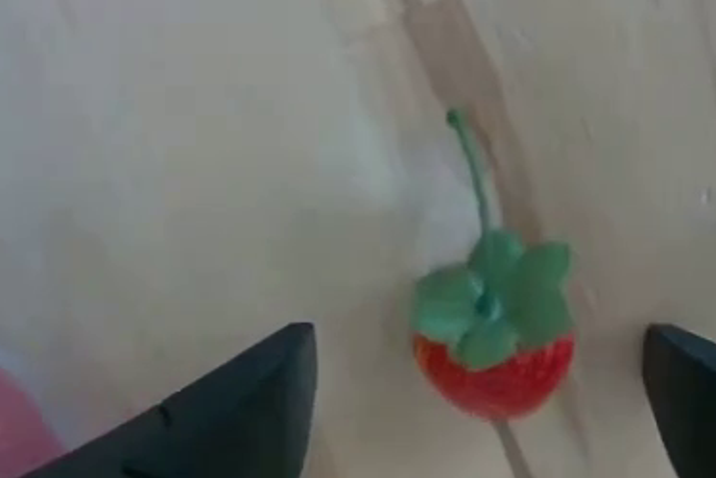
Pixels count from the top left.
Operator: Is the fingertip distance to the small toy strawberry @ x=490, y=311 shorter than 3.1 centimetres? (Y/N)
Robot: Y.
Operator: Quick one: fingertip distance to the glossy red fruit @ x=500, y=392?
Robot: 11 millimetres.
